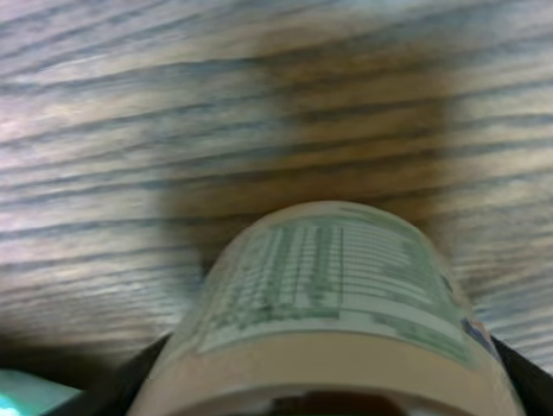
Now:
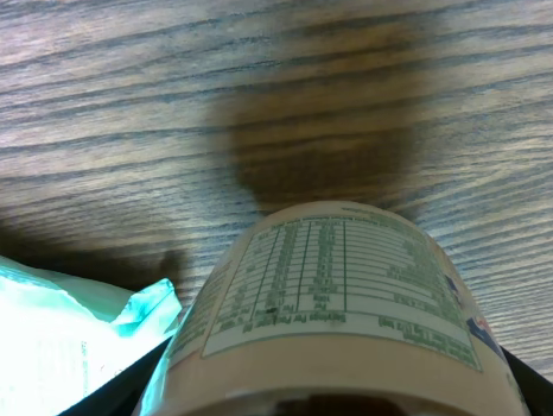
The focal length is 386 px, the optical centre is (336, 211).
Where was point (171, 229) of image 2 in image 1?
[152, 325]
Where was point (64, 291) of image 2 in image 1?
[15, 408]
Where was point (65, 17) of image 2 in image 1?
[41, 99]
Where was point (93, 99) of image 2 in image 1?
[67, 185]
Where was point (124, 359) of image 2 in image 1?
out of view
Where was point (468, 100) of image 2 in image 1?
[491, 192]
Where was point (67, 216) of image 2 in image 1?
[33, 309]
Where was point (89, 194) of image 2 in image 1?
[60, 285]
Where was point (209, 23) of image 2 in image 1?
[199, 107]
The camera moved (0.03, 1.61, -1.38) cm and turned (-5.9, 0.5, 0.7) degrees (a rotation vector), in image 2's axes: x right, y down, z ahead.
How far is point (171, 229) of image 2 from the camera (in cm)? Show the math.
Match in image 1: (152, 325)
Lens distortion: small
With the camera's turn undone = (152, 325) rotated by (5.9, -0.5, -0.7) degrees = (154, 285)
Parallax in y = 285 - 229 = 56 px
Pixels from centre = 285 - 211 = 74 px
Depth = (focal length * move down - pixels from centre * move ahead) / parallax = (386 * 1.61 - 74 * (-1.38)) / 56 = (621.46 - (-102.12)) / 56 = 723.58 / 56 = 12.9 cm
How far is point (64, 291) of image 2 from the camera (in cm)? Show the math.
Match in image 1: (15, 408)
Lens distortion: small
With the camera's turn undone = (15, 408) rotated by (5.9, -0.5, -0.7) degrees = (26, 365)
Parallax in y = 365 - 291 = 74 px
Pixels from centre = 365 - 211 = 154 px
Depth = (focal length * move down - pixels from centre * move ahead) / parallax = (386 * 1.61 - 154 * (-1.38)) / 74 = (621.46 - (-212.52)) / 74 = 833.98 / 74 = 11.3 cm
